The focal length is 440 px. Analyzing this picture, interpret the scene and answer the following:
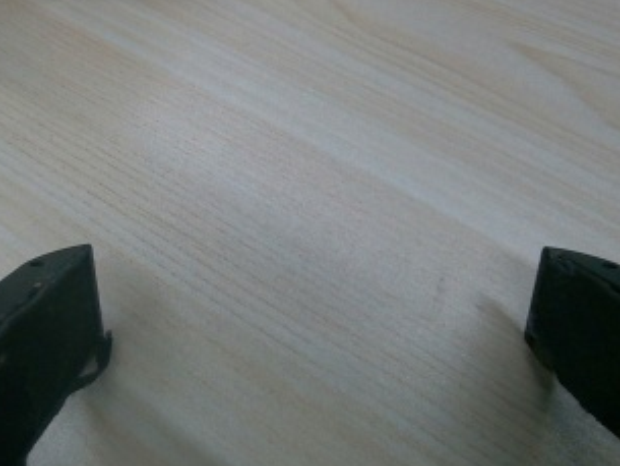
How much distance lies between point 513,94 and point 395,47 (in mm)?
38

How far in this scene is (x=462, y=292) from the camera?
108 millimetres

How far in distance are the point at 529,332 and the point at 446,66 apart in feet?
0.275

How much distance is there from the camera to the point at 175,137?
0.399 feet

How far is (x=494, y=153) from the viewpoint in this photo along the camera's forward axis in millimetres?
127

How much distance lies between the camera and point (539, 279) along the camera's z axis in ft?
0.286

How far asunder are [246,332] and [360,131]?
0.213 feet

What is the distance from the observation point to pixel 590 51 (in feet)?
0.485

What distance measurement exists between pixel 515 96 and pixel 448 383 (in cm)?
8.9

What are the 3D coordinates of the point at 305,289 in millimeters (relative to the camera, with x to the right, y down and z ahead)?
(-1, 13, 105)

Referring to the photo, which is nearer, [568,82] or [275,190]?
[275,190]

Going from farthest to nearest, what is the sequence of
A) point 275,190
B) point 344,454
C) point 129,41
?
point 129,41 → point 275,190 → point 344,454

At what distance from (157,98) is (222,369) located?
81 mm

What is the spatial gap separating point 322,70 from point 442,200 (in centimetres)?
5.5

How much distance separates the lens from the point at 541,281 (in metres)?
0.086

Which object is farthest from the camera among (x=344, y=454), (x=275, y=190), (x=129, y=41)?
(x=129, y=41)

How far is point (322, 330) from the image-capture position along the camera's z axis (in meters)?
0.101

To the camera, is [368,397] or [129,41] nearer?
[368,397]

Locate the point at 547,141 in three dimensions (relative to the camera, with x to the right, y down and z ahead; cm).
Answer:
(6.7, -2.6, 13.0)

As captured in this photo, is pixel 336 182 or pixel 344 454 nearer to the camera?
pixel 344 454

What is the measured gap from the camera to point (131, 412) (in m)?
0.090

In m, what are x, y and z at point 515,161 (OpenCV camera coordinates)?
(0.056, -0.020, 0.126)

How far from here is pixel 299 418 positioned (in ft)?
0.303
